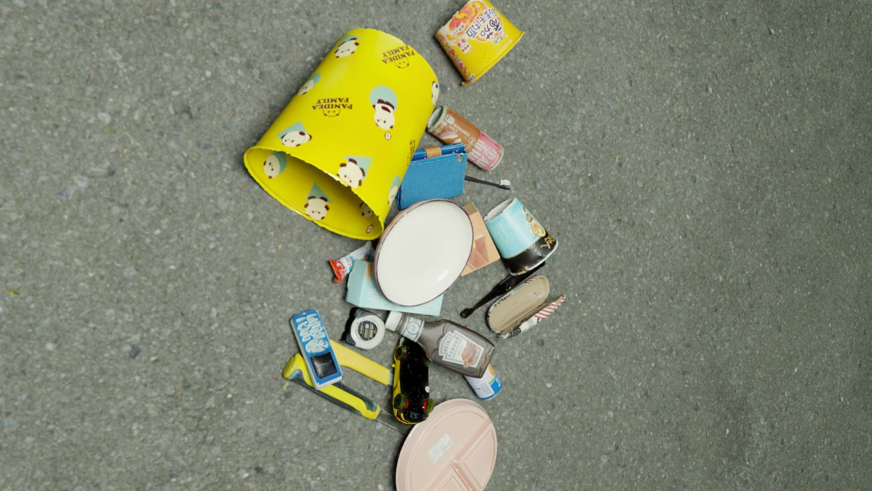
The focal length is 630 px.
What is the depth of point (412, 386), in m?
1.076
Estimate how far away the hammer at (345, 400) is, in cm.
107.6
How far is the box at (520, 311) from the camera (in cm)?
122.0
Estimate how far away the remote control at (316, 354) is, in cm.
101.6
